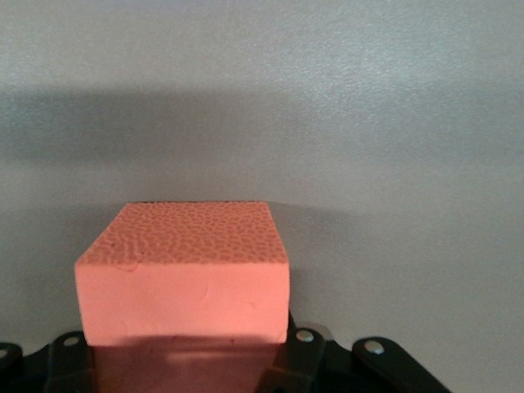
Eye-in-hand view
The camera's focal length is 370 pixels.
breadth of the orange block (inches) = 2.3
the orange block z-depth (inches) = 4.0
